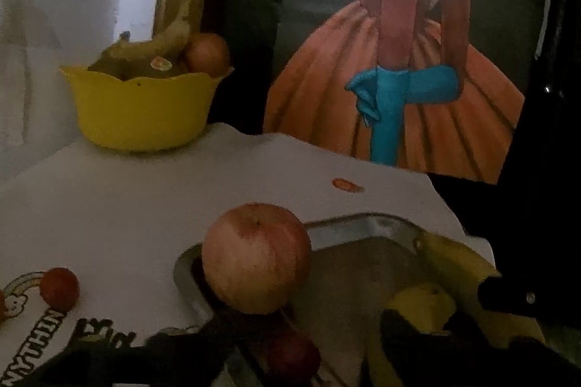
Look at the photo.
1. Which half of the frame is the worse place to drop a tool that must not touch the orange gown, left or right?
right
2. If one sentence says the orange gown is not left of centre and another says the orange gown is not right of centre, which sentence is correct, the second or the first?
the first
3. With the camera turning rightward, would whatever is at the centre of the current view leave the shot earlier or later than the yellow bowl near column 138, row 113?
later
